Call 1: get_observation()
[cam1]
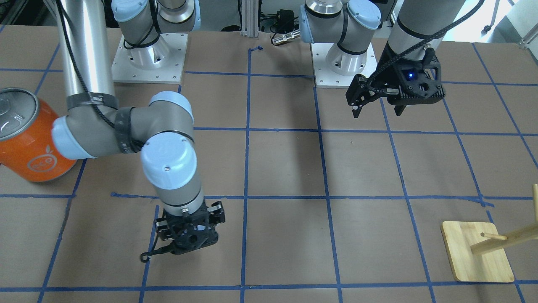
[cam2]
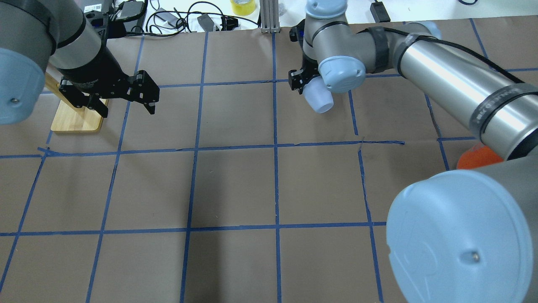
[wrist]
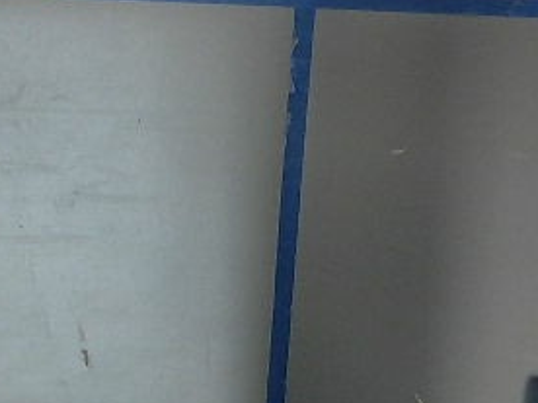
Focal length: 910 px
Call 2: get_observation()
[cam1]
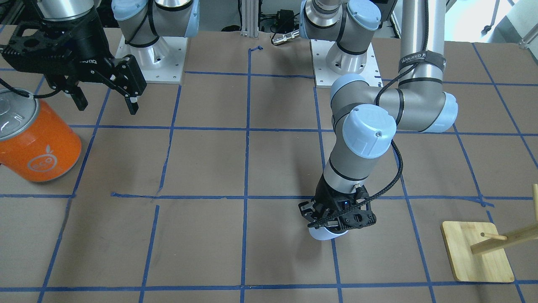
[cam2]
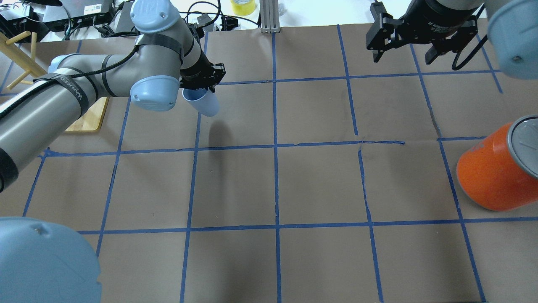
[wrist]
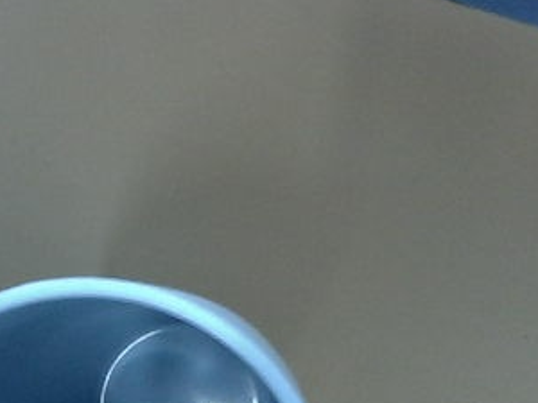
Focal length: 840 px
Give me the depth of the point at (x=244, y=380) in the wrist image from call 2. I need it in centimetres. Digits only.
24
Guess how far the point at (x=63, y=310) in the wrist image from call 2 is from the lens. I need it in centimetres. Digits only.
18
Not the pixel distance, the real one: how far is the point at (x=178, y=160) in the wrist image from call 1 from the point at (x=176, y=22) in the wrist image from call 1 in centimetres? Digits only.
7
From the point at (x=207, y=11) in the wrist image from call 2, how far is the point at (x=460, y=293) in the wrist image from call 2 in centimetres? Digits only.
12
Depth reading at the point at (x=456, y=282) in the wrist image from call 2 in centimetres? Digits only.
28
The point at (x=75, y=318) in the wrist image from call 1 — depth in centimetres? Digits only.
47
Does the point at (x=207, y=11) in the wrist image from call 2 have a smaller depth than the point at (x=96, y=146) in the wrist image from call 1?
Yes.
